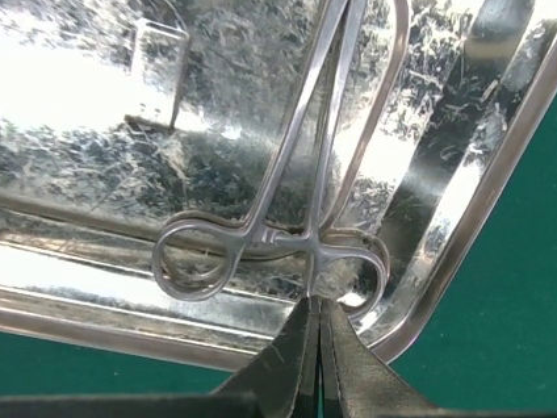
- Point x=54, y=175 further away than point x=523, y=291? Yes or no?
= No.
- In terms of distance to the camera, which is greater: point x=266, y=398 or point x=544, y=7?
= point x=544, y=7
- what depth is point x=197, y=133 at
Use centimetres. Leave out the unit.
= 13.8
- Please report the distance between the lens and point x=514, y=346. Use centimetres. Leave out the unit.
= 17.9
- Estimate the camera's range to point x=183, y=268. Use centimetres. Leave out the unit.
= 15.8
